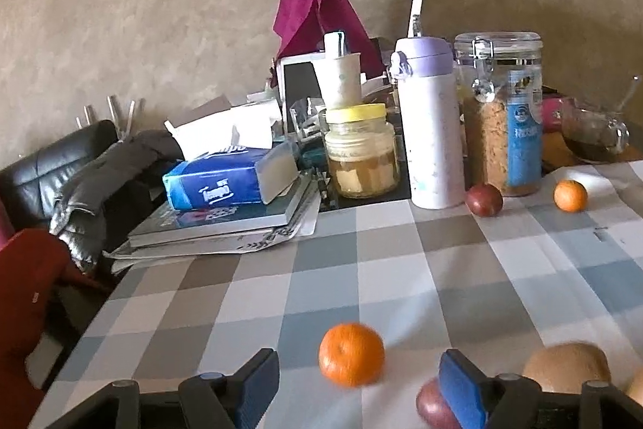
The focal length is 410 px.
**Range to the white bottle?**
roughly 401 mm

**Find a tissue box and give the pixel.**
(225, 180)

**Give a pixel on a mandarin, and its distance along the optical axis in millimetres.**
(352, 353), 240 mm

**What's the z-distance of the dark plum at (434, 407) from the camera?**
roughly 203 mm

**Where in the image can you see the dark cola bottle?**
I can't find the dark cola bottle in this picture.

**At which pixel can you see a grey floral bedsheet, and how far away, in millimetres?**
I can't answer that: there isn't a grey floral bedsheet in the photo.

